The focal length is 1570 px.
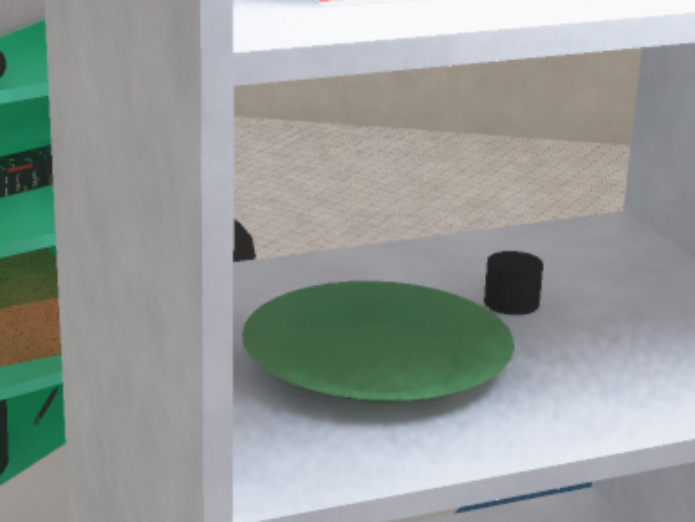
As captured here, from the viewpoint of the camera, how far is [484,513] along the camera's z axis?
1153 mm

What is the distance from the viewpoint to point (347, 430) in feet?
2.642

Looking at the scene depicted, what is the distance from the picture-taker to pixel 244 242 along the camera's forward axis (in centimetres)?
120.8

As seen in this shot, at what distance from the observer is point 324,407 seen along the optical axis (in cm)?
82.7

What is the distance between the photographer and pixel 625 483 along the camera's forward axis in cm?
114.8
